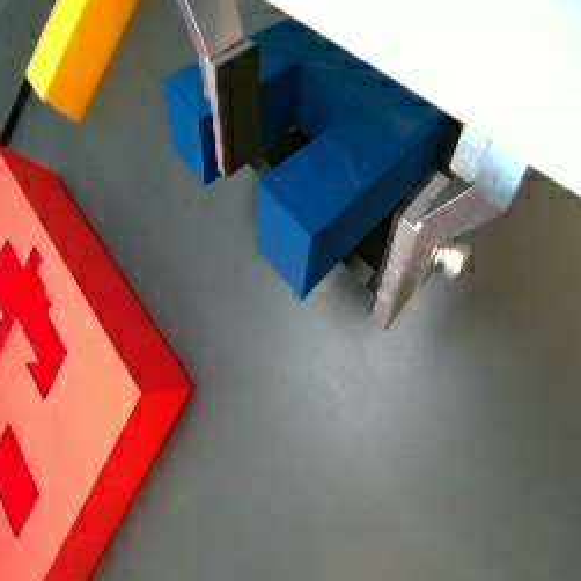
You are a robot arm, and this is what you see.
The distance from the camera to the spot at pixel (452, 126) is 0.187 m.
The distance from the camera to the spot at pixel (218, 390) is 0.253 m.
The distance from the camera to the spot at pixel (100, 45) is 0.318 m.
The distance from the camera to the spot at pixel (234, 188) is 0.263 m.
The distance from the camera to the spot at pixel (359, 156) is 0.159 m.
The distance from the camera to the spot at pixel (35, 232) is 0.264 m.
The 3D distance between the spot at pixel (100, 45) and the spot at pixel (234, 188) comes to 0.177 m.
